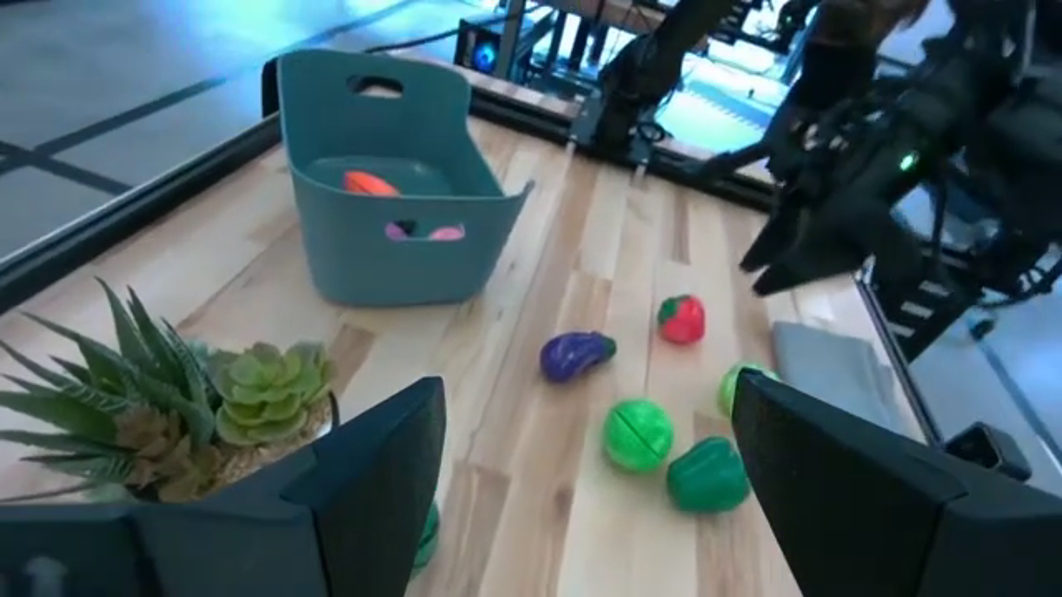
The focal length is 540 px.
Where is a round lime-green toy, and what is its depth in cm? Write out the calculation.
Pixel: (639, 430)
Opposite edges: (638, 400), (638, 471)
Size in pixels = 471 - 400 = 71 px
Real size ≈ 4.9 cm
Depth = focal length × real size / size in pixels = 540 × 4.9 / 71 = 37.3 cm
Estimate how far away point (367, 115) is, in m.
0.583
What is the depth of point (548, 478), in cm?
37.0
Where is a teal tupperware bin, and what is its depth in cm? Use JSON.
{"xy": [395, 138], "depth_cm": 60.8}
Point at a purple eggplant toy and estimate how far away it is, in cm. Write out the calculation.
Pixel: (576, 350)
Opposite edges: (565, 333), (586, 371)
Size in pixels = √((586 - 565)² + (371 - 333)²) = 43 px
Real size ≈ 3.5 cm
Depth = focal length × real size / size in pixels = 540 × 3.5 / 43 = 44.0 cm
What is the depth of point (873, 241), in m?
0.339
